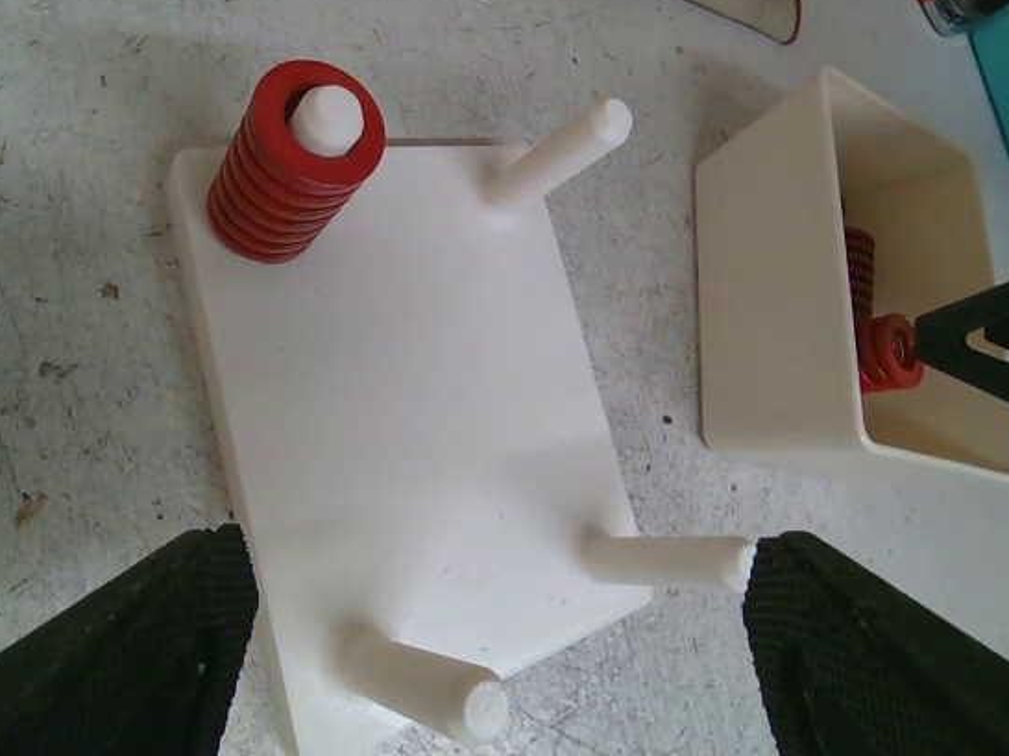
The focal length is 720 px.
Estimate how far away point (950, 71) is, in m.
0.515
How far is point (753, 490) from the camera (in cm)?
29.4
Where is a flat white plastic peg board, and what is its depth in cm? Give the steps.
Pixel: (400, 387)
Opposite edges: (409, 141), (520, 669)
Size in pixels = √((520 − 409)² + (669 − 141)²) = 540 px
Physical size ≈ 16.1 cm
Depth = focal length × physical size / size in pixels = 720 × 16.1 / 540 = 21.5 cm
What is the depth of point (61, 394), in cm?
17.2
